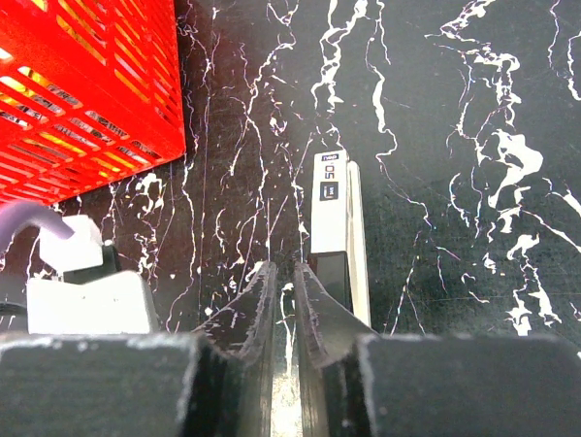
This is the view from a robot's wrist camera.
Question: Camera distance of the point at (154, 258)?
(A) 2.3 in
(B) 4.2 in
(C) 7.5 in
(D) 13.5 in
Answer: D

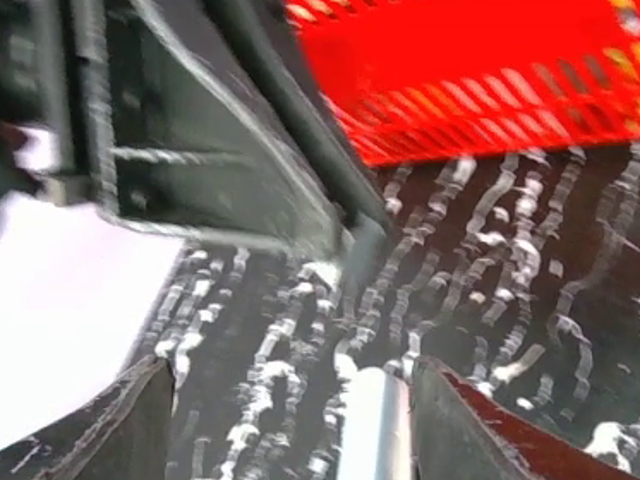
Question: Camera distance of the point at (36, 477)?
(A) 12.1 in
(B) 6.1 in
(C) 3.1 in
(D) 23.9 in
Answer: C

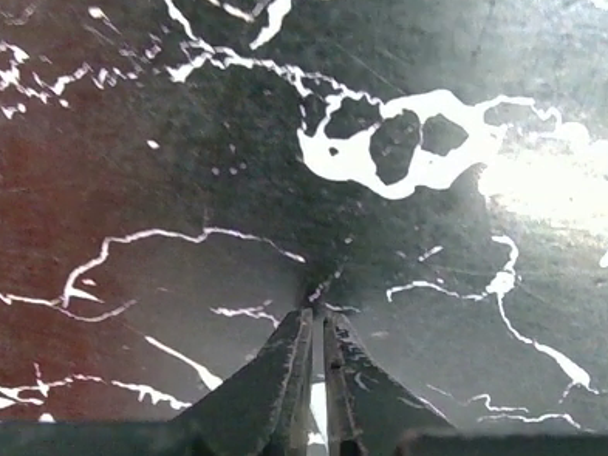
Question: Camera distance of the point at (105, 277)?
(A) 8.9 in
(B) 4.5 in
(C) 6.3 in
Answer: C

